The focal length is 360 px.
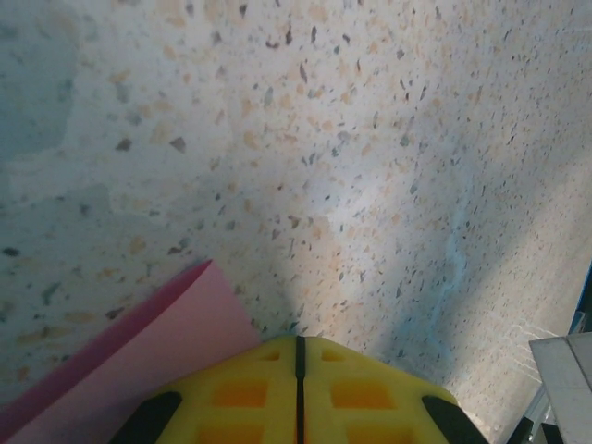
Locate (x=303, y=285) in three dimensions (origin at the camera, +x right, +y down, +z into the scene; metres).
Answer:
(0.002, 0.016, 0.090)

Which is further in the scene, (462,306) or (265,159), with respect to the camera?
(462,306)

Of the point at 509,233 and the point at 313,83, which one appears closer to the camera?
the point at 313,83

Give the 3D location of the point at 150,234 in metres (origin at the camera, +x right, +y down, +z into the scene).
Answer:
(-0.025, 0.002, 0.061)

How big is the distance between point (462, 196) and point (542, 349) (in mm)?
59

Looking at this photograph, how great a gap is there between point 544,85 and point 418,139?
0.10 m

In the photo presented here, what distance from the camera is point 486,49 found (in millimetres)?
117

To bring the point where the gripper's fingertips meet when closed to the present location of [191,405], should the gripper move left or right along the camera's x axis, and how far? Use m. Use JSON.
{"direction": "left", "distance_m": 0.019}

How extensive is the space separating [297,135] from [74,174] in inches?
1.65

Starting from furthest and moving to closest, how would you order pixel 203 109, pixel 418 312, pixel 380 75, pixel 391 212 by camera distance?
1. pixel 418 312
2. pixel 391 212
3. pixel 380 75
4. pixel 203 109

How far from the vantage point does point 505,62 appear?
5.10 inches

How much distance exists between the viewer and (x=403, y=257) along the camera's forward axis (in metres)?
0.12

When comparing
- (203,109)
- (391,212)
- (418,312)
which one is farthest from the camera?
(418,312)

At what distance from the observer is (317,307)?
0.10 m

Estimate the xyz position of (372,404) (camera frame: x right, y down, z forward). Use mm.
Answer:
(14, 34, 66)

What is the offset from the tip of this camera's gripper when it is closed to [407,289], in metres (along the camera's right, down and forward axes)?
(0.039, -0.010, 0.036)

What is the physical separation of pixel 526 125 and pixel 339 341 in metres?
0.13

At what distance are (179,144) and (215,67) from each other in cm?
1.4

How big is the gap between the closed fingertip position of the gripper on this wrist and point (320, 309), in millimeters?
13

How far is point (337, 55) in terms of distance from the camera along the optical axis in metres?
0.08

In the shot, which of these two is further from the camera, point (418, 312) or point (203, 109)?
point (418, 312)

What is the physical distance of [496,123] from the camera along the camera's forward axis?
0.456 ft

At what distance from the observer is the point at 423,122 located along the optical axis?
10.5cm

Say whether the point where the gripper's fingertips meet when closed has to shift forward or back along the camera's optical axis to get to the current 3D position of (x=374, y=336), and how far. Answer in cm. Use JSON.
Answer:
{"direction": "forward", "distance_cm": 2.9}

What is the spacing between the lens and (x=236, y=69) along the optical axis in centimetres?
6.2

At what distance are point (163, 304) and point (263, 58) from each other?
0.05 metres

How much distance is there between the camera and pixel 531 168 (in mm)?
182
